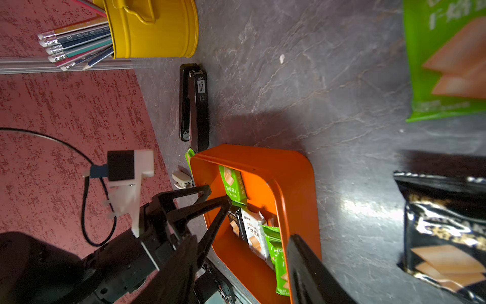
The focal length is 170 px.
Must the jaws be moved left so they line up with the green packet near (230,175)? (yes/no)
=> Yes
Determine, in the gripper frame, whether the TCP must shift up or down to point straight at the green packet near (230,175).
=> down
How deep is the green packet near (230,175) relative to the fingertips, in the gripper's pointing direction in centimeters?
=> 16.9
